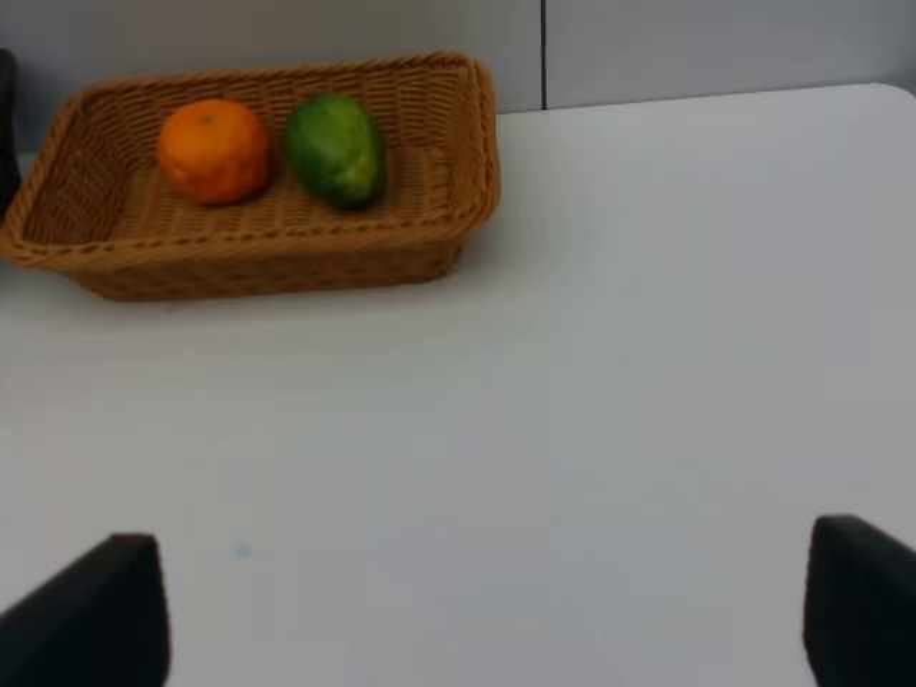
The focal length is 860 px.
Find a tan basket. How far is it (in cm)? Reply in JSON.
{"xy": [96, 215], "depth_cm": 59.0}
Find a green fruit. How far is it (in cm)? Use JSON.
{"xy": [335, 143], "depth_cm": 55.4}
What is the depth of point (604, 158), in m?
0.62
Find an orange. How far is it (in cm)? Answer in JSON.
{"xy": [215, 142], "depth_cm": 57.1}
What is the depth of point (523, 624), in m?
0.39
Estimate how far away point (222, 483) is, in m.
0.46
